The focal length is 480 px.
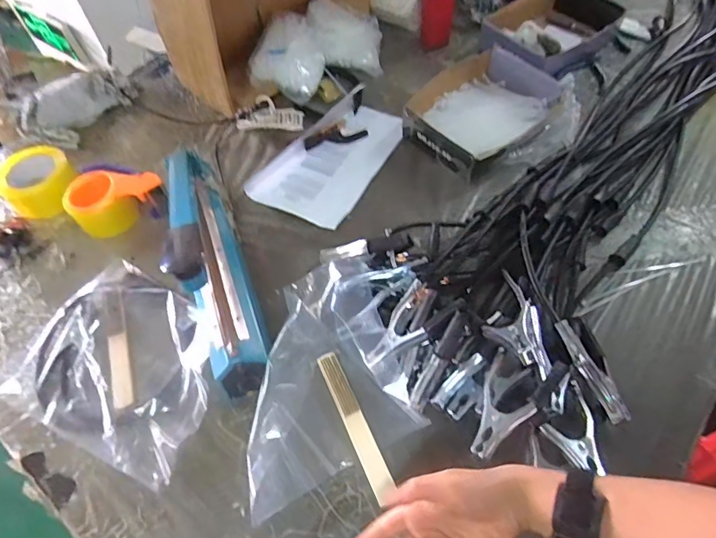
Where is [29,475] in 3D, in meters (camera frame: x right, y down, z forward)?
(-0.415, 0.260, 0.607)

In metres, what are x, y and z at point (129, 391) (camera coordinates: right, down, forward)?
(-0.306, 0.163, 0.642)

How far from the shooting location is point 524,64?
2.965ft

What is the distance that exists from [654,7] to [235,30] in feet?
2.92

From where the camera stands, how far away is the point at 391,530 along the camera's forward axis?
16.68 inches

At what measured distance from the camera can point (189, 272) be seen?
48.2 cm

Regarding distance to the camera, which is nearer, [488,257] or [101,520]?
[101,520]

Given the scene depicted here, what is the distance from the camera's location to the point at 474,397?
1.927 feet

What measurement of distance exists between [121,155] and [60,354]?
41.1 centimetres

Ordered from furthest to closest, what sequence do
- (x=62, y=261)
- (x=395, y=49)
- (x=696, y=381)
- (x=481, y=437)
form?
(x=395, y=49) → (x=62, y=261) → (x=696, y=381) → (x=481, y=437)

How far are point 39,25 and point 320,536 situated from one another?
1.97 meters

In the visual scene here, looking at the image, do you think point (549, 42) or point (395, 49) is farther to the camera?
point (395, 49)

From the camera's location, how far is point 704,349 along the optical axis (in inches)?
25.65

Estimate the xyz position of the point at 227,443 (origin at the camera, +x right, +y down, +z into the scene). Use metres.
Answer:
(-0.165, 0.220, 0.606)

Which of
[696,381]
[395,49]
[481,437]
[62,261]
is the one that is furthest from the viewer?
[395,49]

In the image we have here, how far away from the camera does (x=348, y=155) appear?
871 mm

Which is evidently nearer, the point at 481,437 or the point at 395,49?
the point at 481,437

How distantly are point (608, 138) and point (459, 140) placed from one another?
10.47 inches

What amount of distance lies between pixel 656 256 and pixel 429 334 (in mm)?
402

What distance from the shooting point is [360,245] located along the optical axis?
2.292 ft

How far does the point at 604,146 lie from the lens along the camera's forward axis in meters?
0.83

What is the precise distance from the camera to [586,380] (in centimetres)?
58.5

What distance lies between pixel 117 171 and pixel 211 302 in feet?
1.06
